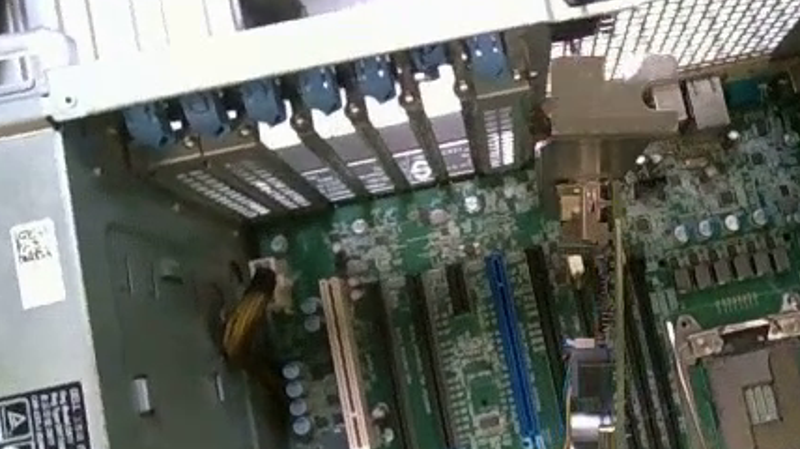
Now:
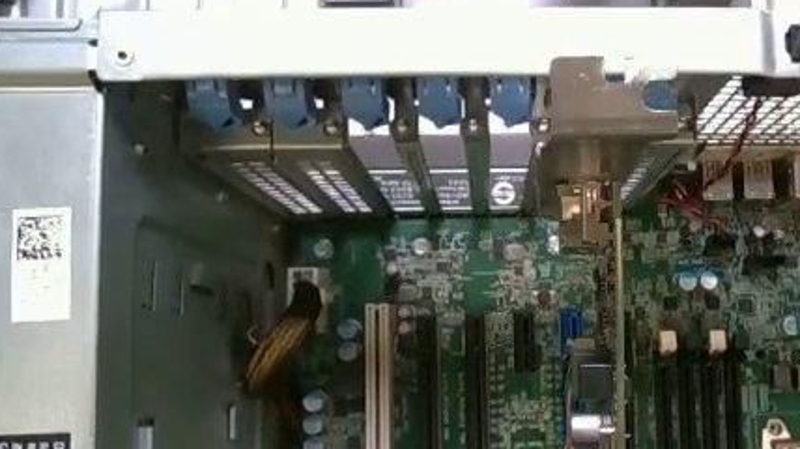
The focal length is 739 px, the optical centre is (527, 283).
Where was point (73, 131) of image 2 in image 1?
[43, 162]
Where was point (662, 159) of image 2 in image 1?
[517, 109]
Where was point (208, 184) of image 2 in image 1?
[163, 197]
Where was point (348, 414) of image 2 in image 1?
[324, 377]
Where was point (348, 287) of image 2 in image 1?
[305, 272]
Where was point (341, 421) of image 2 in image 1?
[319, 384]
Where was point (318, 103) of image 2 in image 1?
[231, 114]
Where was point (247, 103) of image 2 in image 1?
[177, 125]
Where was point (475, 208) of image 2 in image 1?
[397, 186]
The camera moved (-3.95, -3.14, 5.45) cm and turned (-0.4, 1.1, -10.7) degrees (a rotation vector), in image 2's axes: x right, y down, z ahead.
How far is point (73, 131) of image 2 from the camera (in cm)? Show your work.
Match in image 1: (43, 162)
Lens distortion: small
Without the rotation = (43, 162) rotated by (0.4, -1.1, 10.7) degrees = (54, 65)
Shift in y = 65 - 131 = -66 px
Pixels from centre = 65 - 283 = -218 px
Depth = (focal length * move down - pixels from centre * move ahead) / shift = (739 * (-3.14) - (-218) * 5.45) / (-66) = (-2320.46 - (-1188.1)) / (-66) = -1132.36 / (-66) = 17.2 cm
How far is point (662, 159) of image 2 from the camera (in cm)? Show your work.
Match in image 1: (517, 109)
Lens distortion: small
Without the rotation = (517, 109) rotated by (0.4, -1.1, 10.7) degrees = (536, 103)
Shift in x = 536 - 662 = -126 px
Pixels from centre = 536 - 527 = 9 px
Depth = (focal length * move right - pixels from centre * move ahead) / shift = (739 * (-3.95) - 9 * 5.45) / (-126) = (-2919.05 - 49.05) / (-126) = -2968.1 / (-126) = 23.6 cm
